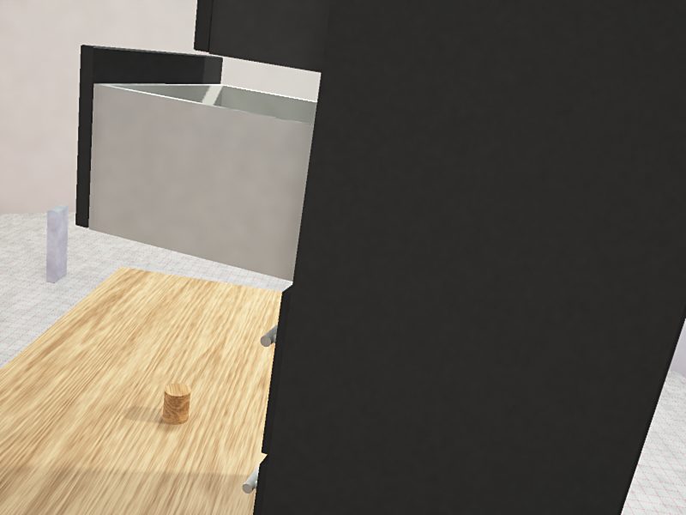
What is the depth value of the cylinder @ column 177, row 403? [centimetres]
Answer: In camera coordinates, the cylinder @ column 177, row 403 has a depth of 86.7cm.
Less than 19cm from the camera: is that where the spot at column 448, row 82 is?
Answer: No
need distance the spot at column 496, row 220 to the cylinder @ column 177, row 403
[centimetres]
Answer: The actual distance between the spot at column 496, row 220 and the cylinder @ column 177, row 403 is close to 57.5cm.
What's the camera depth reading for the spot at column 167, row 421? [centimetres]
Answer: The scene depth at the spot at column 167, row 421 is 87.6cm.
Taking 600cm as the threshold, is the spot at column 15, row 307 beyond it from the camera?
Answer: No
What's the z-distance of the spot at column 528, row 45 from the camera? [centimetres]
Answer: Relative to the camera, the spot at column 528, row 45 sits at a depth of 41.2cm.
